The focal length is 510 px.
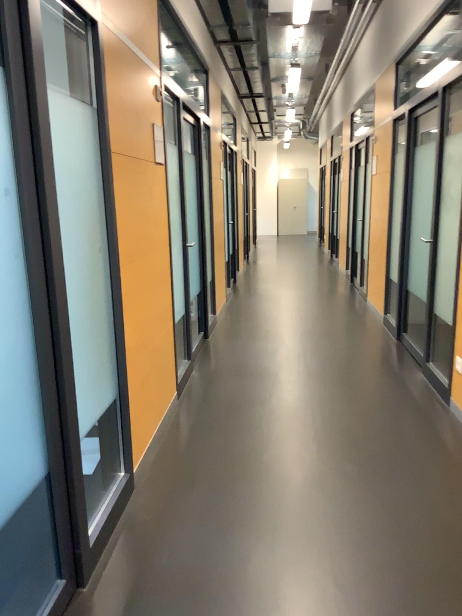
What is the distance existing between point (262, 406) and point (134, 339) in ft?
4.14

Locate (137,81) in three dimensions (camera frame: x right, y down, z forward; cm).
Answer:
(-46, -110, 250)

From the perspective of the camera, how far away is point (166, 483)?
8.30 feet

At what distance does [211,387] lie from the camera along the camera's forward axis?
150 inches

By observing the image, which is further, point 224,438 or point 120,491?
point 224,438

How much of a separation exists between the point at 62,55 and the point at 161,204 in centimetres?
123

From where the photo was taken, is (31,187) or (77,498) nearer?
(31,187)

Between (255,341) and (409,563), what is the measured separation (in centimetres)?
309

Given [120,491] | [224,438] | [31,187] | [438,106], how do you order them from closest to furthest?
[31,187]
[120,491]
[224,438]
[438,106]

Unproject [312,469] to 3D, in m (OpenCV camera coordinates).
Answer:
(0.41, 0.83, 2.62)

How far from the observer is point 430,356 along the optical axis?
12.2ft

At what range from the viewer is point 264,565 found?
1.95 meters

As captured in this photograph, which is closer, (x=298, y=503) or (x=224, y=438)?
(x=298, y=503)

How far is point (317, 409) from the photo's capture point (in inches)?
132

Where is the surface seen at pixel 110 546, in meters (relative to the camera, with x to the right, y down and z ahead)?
(-0.49, 0.96, 2.05)

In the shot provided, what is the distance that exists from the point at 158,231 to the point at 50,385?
56.1 inches

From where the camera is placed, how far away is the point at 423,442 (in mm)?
2873

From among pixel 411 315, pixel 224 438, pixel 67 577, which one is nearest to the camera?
pixel 67 577

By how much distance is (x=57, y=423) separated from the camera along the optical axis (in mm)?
1695

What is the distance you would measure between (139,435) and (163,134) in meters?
1.84

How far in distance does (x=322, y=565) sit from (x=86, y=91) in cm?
208

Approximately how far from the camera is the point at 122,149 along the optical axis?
2.33m

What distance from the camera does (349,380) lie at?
3.84m
